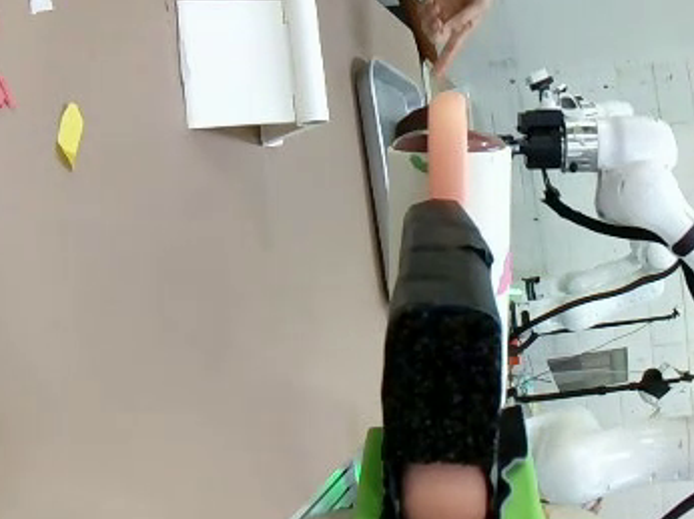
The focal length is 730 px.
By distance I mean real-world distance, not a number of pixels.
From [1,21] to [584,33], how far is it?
12.591 ft

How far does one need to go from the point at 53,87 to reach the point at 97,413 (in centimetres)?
18.9

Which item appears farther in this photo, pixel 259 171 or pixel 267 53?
pixel 259 171

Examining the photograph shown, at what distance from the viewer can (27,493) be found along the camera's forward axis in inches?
13.23

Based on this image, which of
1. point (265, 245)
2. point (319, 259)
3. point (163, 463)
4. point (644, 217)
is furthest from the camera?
point (644, 217)

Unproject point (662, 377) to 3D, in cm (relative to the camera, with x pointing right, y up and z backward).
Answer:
(119.9, -46.1, -258.3)

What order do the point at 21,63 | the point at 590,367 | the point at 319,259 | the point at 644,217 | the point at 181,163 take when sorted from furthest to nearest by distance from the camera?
the point at 590,367, the point at 644,217, the point at 319,259, the point at 181,163, the point at 21,63

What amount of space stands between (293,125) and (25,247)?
307 mm

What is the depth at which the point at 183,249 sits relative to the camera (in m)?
0.513

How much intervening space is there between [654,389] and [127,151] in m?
2.580

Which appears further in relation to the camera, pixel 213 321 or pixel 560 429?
pixel 560 429

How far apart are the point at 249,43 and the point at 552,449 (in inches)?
32.15

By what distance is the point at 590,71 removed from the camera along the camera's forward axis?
3736 millimetres

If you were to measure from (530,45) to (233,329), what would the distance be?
12.056 ft

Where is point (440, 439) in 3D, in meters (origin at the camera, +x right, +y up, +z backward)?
(0.013, -0.026, -0.100)

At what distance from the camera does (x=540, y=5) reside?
3783 millimetres

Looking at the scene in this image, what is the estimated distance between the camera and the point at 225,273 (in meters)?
0.566

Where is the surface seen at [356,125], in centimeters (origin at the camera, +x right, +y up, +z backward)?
(1.1, 17.2, -92.5)

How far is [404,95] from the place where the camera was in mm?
1149

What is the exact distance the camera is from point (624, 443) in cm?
104.5

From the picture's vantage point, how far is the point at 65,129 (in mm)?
399

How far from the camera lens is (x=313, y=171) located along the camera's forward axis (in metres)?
0.767

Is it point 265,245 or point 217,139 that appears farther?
point 265,245
